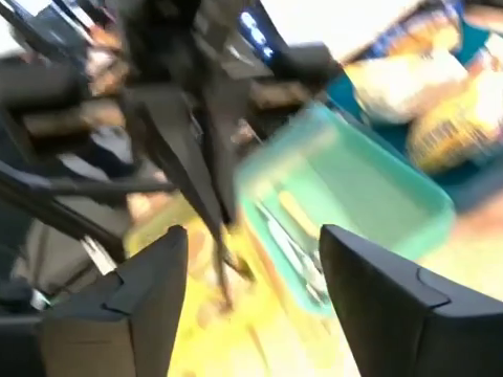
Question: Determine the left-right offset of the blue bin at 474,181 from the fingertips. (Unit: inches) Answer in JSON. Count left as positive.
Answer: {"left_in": -8.9}

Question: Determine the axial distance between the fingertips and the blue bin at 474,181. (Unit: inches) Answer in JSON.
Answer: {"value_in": 8.3}

